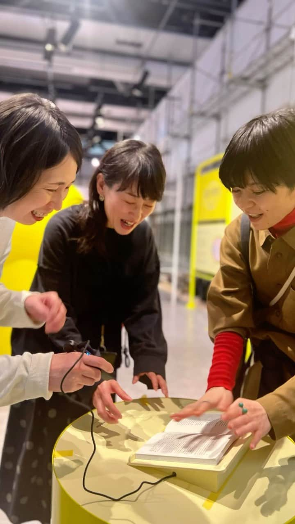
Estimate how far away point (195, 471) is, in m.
0.791
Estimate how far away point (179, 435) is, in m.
0.873
